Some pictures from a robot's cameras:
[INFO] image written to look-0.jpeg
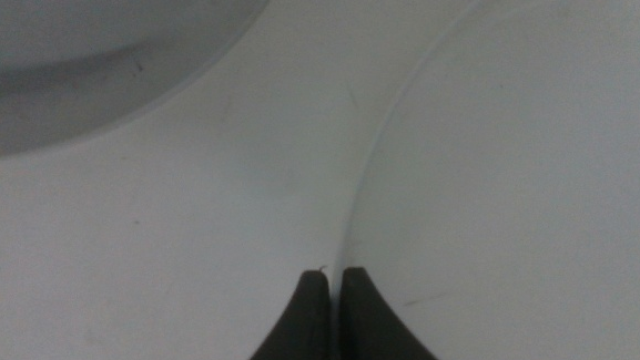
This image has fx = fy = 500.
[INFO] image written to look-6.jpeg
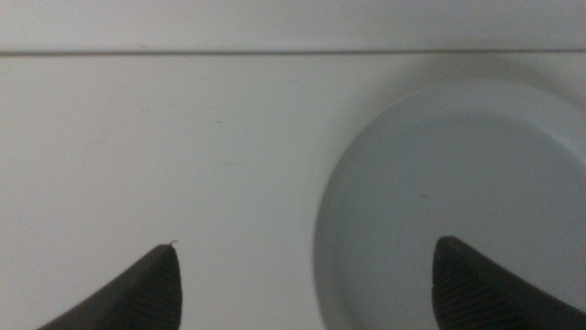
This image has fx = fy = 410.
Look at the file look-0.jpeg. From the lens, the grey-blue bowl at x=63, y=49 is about 14 cm away.
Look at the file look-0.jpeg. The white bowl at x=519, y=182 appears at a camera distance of 15 cm.
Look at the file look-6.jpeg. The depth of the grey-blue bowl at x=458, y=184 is 23 cm.
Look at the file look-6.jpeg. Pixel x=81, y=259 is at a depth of 22 cm.
